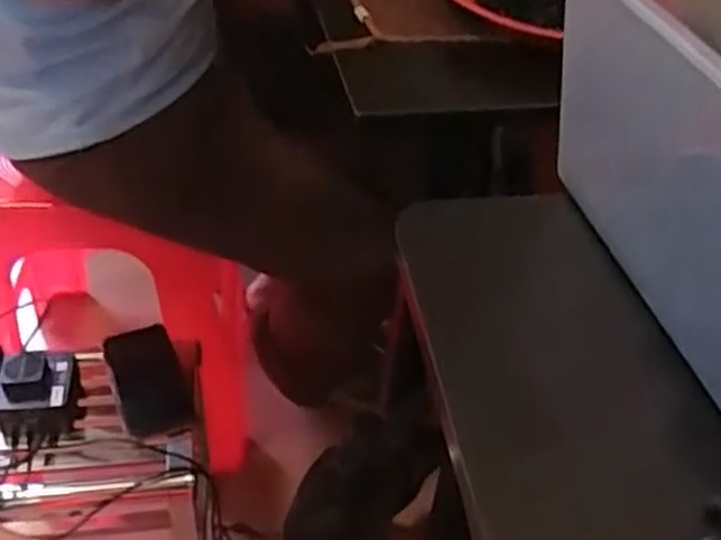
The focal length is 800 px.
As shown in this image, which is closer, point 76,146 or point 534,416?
point 534,416

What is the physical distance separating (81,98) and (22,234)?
201 mm

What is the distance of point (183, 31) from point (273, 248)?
264 millimetres

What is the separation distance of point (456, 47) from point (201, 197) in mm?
378

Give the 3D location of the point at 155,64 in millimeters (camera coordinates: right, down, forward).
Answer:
(-224, -225, 881)

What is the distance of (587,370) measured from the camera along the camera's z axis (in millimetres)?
417

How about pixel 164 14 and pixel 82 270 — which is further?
pixel 82 270

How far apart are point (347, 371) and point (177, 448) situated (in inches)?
12.53

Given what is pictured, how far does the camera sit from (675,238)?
40.9 centimetres

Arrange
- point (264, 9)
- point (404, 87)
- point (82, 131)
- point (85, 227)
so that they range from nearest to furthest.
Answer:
point (404, 87)
point (82, 131)
point (85, 227)
point (264, 9)

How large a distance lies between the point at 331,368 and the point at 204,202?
30.6 cm

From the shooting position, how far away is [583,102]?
0.46 meters

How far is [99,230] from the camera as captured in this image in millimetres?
911

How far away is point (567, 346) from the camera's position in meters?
0.42

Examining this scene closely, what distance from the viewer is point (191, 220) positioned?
3.019ft

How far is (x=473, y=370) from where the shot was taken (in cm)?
43.4

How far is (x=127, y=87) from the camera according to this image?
84.4 cm

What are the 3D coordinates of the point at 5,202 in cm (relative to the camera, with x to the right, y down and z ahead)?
(-40.2, -7.7, 92.0)

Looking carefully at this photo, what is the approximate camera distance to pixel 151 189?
2.901 feet

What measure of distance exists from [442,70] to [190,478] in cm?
48.0

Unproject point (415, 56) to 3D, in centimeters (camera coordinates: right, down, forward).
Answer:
(4.5, -17.4, 64.8)

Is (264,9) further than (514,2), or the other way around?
(264,9)

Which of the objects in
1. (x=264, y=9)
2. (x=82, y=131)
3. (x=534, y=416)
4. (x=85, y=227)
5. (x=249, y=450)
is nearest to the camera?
(x=534, y=416)
